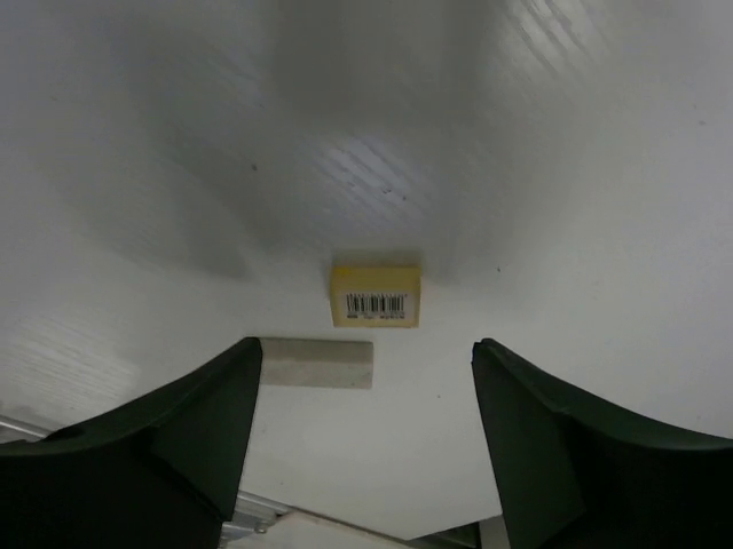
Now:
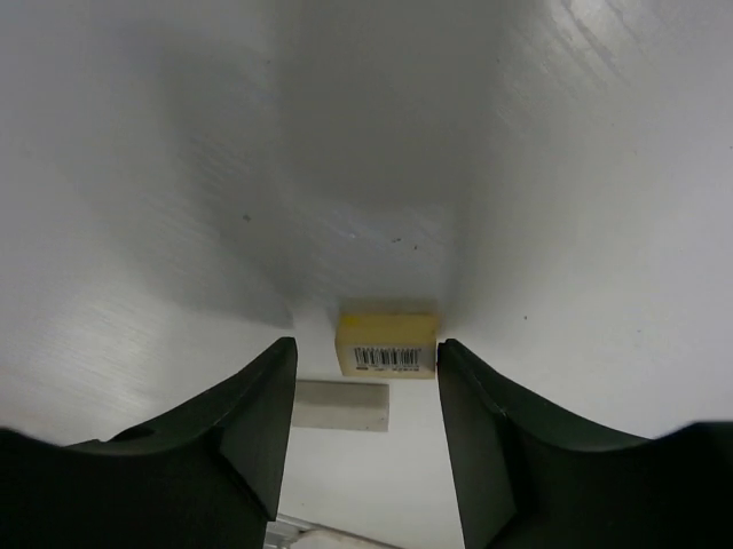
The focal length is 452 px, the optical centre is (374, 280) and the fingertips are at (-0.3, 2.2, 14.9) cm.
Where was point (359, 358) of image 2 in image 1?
[350, 305]
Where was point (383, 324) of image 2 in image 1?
[372, 274]
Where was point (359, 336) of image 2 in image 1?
[349, 284]
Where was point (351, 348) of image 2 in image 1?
[343, 294]
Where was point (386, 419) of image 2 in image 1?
[371, 373]
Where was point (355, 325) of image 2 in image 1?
[346, 275]
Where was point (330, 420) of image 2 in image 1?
[315, 377]
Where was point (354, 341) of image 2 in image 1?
[346, 288]
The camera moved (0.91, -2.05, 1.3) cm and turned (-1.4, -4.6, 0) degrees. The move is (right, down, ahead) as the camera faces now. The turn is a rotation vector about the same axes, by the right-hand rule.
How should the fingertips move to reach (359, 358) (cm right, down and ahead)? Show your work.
In image 1: (350, 305)
Lens distortion: small
Without the rotation = (350, 305) rotated by (1.4, 4.6, 0) degrees = (386, 294)
Parallax in y = 294 − 358 = -64 px
Pixels from centre = 294 − 280 = 14 px
Depth = (focal length × move down − pixels from centre × move ahead) ÷ parallax = (452 × (-2.05) − 14 × 1.3) ÷ (-64) = (-926.6 − 18.2) ÷ (-64) = -944.8 ÷ (-64) = 14.8 cm
Right of the camera = (x − centre x) × depth ÷ focal length = (359 − 374) × 14.8 ÷ 452 = -0.5 cm
Down from the camera = (y − centre y) × depth ÷ focal length = (358 − 280) × 14.8 ÷ 452 = 2.6 cm
Offset = (right, down, depth) − fingertips = (-0.5, 2.6, 14.8) − (-0.3, 2.2, 14.9) = (-0.2, 0.4, -0.1) cm
Between the fingers? yes
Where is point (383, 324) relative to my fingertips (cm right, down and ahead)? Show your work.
In image 1: (372, 274)
Lens distortion: small
Without the rotation = (372, 274) rotated by (1.4, 4.6, 0) degrees = (408, 263)
Parallax in y = 263 − 324 = -61 px
Pixels from centre = 263 − 280 = -17 px
Depth = (focal length × move down − pixels from centre × move ahead) ÷ parallax = (452 × (-2.05) − (-17) × 1.3) ÷ (-61) = (-926.6 − (-22.1)) ÷ (-61) = -904.5 ÷ (-61) = 14.8 cm
Right of the camera = (x − centre x) × depth ÷ focal length = (383 − 374) × 14.8 ÷ 452 = 0.3 cm
Down from the camera = (y − centre y) × depth ÷ focal length = (324 − 280) × 14.8 ÷ 452 = 1.4 cm
Offset = (right, down, depth) − fingertips = (0.3, 1.4, 14.8) − (-0.3, 2.2, 14.9) = (0.6, -0.8, -0.1) cm
Between the fingers? yes
